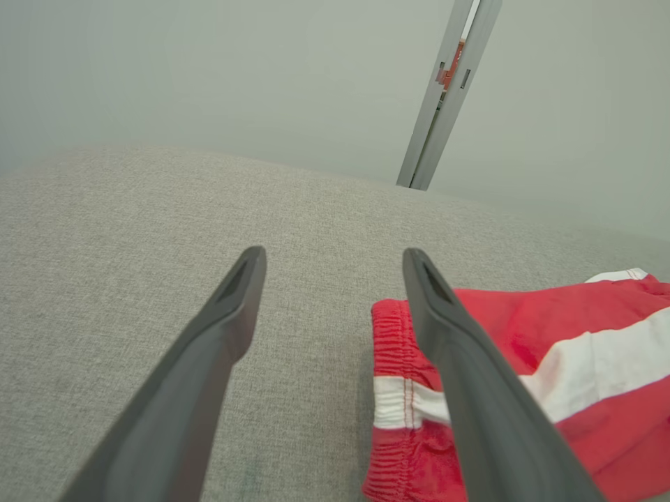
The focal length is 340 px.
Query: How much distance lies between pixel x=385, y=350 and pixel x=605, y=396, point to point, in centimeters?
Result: About 14.0 centimeters apart.
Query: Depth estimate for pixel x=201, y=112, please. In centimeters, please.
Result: 68.2 centimeters, roughly.
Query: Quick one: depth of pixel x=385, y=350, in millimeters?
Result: I'd estimate 156 millimeters.
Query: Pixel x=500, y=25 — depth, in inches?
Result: Roughly 23.0 inches.
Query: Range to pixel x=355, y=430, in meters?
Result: Around 0.182 meters.
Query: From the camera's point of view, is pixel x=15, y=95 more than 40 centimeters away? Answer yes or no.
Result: yes
